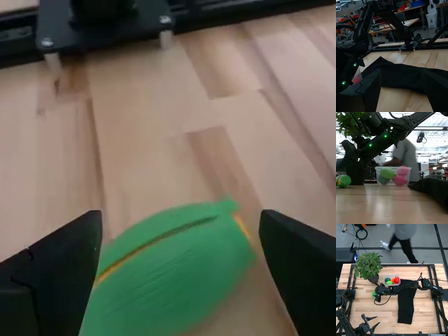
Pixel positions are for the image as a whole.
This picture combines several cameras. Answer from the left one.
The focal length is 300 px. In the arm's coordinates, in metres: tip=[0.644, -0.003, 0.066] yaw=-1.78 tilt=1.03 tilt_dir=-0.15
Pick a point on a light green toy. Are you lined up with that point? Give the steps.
Light green toy: pixel (174, 266)
Where the gripper would land if lowered straight down: (189, 255)
Error right in the image ≈ -0.006 m
Error up in the image ≈ -0.003 m
Image right, in the arm's axes = (cos(yaw), sin(yaw)) = (cos(-1.78), sin(-1.78)) = (-0.208, -0.978)
Image up, in the arm's axes = (-sin(yaw), cos(yaw)) = (0.978, -0.208)
Move = error right * image right + error up * image up = -0.006 * (-0.208, -0.978) + (-0.003) * (0.978, -0.208) = (-0.002, 0.006) m
Goal = tip + move = (0.644, -0.003) + (-0.002, 0.006) = (0.642, 0.003) m
Distance to move = sqrt((-0.002)^2 + 0.006^2) = 0.006 m
Lined up (within 0.02 m)? 0.006 < 0.02, so yes
